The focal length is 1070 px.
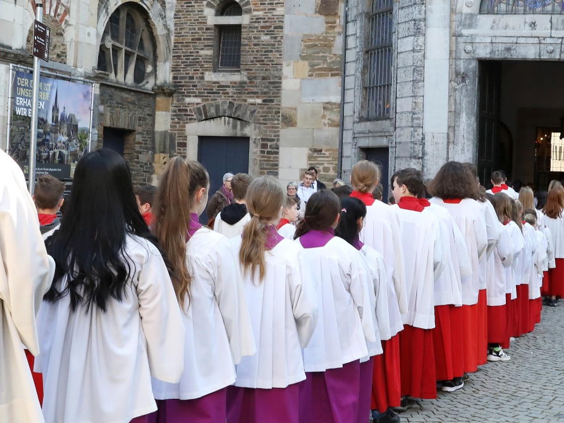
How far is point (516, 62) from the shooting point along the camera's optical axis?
2686 cm

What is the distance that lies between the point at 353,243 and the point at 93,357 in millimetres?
3067

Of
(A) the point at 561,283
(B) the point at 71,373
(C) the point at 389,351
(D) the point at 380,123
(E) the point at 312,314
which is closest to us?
(B) the point at 71,373

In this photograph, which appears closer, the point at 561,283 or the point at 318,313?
the point at 318,313

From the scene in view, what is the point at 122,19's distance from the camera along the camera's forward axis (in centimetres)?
2323

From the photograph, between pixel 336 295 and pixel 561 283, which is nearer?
pixel 336 295

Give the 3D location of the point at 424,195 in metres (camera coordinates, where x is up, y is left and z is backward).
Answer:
(0.12, -1.15, -8.66)

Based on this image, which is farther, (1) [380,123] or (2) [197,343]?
(1) [380,123]

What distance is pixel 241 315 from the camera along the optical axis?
4970 mm

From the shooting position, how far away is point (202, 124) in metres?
24.6

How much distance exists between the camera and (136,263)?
4.19 metres

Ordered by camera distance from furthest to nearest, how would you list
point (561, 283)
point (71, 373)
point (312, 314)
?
1. point (561, 283)
2. point (312, 314)
3. point (71, 373)

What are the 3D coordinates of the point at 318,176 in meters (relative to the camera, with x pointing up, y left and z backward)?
(0.78, -0.82, -23.77)

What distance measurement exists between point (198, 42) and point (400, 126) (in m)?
5.69

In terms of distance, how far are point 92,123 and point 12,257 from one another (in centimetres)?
1860

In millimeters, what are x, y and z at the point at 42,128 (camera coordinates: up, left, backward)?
(1542, 4447, -19754)

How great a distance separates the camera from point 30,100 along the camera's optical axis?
1957cm

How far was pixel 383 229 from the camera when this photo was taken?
8.23 metres

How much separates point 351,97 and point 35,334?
20.2 meters

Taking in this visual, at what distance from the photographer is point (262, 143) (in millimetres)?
24322

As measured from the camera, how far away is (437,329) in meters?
8.88

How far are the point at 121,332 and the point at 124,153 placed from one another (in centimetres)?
2007

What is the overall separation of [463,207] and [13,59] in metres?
11.3
